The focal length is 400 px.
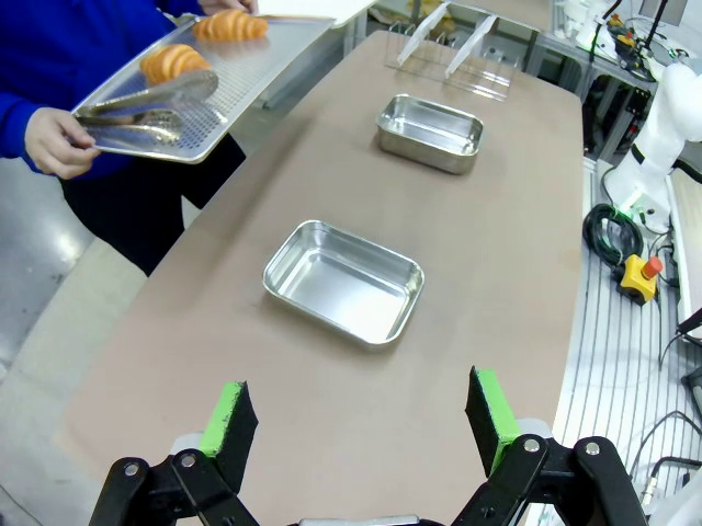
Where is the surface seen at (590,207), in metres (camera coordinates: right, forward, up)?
(0.573, 0.832, 0.147)

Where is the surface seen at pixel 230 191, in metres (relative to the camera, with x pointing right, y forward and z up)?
(-0.200, 0.631, 0.129)

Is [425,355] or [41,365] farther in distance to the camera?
[41,365]

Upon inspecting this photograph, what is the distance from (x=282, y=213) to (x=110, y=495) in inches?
21.98

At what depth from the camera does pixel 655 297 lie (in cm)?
70.8

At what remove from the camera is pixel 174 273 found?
1.781 ft

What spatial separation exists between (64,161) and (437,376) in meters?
0.523

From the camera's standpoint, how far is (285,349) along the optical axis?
0.491 m

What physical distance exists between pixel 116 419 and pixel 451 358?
0.442 meters

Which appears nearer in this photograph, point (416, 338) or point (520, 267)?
point (416, 338)

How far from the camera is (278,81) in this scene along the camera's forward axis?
2.217 m

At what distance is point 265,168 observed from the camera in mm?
663

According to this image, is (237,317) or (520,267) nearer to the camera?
(237,317)

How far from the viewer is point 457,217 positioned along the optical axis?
2.048 feet

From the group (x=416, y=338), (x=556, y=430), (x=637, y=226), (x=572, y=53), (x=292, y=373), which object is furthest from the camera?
(x=572, y=53)

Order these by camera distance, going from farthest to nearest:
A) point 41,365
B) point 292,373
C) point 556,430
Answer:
point 41,365, point 556,430, point 292,373

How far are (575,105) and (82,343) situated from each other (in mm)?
1938

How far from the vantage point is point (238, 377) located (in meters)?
0.468

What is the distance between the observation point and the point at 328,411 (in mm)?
452

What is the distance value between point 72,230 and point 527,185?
201.4 cm

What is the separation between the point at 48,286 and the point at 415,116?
179.8cm

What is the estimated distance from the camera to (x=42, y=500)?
3.408ft

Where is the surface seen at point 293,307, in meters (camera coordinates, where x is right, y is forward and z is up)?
(-0.071, 0.481, -0.047)
